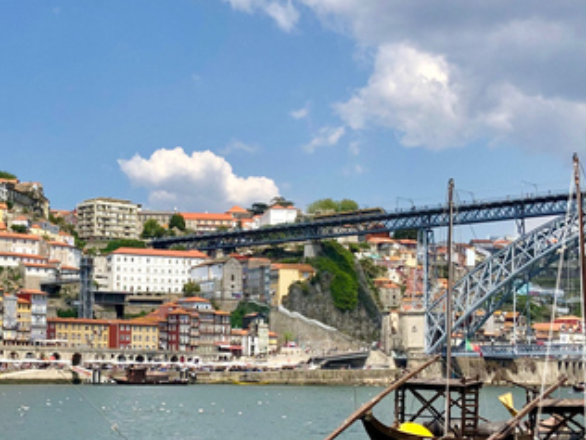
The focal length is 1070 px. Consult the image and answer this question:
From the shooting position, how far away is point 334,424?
47.3m

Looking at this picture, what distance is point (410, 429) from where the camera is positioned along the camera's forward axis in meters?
28.7

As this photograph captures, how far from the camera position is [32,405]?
54.7 metres

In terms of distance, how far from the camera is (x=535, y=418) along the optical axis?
27.6 meters

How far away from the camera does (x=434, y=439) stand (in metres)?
28.5

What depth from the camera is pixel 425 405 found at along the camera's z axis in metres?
31.8

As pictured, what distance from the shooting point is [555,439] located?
29.6 meters
